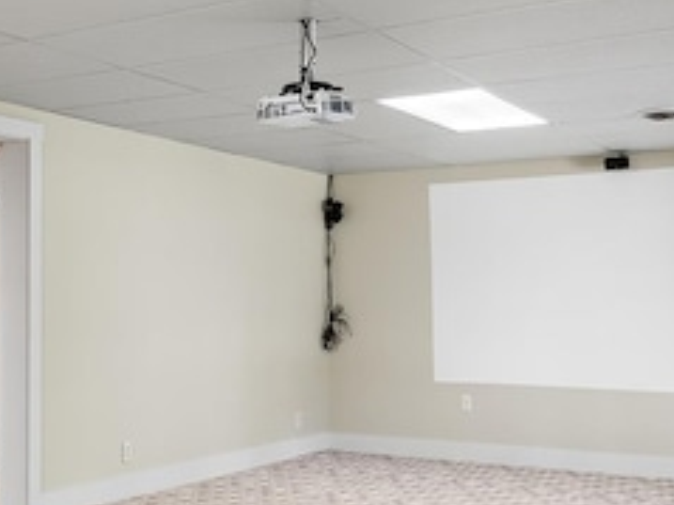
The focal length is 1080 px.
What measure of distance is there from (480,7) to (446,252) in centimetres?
480

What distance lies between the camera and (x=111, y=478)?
6629 millimetres

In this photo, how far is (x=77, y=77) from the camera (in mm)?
5343

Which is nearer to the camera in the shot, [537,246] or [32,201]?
[32,201]

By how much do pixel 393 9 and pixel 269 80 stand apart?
4.39 ft

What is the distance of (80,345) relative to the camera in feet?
21.2

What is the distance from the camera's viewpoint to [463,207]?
895 cm

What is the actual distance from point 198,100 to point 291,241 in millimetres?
3042

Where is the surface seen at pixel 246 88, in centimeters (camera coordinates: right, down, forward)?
(-48, -84, 570)

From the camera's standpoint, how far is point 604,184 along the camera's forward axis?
845cm

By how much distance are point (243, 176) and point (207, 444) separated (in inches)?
81.0

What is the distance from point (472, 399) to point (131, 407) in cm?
313

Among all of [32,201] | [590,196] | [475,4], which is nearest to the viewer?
[475,4]

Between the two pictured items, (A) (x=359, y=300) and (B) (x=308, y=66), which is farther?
(A) (x=359, y=300)

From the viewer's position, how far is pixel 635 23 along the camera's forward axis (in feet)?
15.2

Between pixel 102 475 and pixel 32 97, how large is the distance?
2359 millimetres

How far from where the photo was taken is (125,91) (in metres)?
5.71

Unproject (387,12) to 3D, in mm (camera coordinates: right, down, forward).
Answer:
(179, -908, 4322)

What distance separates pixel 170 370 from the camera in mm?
7301

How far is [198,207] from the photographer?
7.70m

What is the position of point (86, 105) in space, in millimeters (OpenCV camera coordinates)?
(-1424, -825, 6098)

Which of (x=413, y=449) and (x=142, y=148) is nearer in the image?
(x=142, y=148)

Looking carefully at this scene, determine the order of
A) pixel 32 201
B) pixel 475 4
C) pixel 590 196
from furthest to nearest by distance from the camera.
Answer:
pixel 590 196 → pixel 32 201 → pixel 475 4
